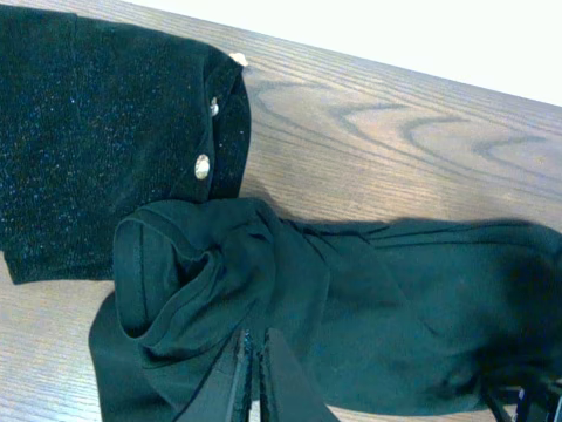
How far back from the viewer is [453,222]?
1.547ft

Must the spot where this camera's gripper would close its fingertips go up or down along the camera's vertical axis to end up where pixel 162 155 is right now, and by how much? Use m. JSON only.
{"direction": "up", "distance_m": 0.086}

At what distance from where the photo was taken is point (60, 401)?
12.62 inches

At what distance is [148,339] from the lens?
0.972ft

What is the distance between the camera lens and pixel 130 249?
316mm

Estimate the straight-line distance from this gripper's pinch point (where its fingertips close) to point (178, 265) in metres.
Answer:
0.247

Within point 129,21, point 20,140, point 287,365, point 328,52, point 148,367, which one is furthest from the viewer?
point 328,52

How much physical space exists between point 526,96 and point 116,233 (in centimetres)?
58.1

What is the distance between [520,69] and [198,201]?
1.518ft

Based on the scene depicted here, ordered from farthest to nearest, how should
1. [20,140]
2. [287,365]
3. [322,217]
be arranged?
[322,217] → [20,140] → [287,365]

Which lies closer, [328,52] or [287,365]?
[287,365]

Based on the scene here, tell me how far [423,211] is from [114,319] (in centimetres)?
36.2

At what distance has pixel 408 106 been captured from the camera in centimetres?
51.9

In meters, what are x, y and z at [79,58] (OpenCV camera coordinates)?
(-0.206, -0.156, 0.369)

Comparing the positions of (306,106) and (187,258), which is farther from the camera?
(306,106)

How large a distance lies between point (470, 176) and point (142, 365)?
0.438 metres

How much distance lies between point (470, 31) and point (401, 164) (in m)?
0.179

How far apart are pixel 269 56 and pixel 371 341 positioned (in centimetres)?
36.7

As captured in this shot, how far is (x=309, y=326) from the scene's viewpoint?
0.354m

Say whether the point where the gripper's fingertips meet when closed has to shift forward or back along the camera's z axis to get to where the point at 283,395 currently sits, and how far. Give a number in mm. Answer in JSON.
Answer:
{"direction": "back", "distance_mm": 28}

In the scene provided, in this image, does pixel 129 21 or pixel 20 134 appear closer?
pixel 20 134

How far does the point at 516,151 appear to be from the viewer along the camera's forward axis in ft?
1.743

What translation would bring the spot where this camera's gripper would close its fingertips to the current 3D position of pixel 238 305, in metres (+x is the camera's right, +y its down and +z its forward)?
(-0.028, 0.047, 0.230)

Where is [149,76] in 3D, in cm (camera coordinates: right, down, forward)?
(-13.4, -13.6, 37.5)

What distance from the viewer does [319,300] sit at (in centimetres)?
35.9

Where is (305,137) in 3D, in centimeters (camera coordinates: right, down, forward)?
(2.8, -8.9, 46.9)

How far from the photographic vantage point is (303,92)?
0.492 metres
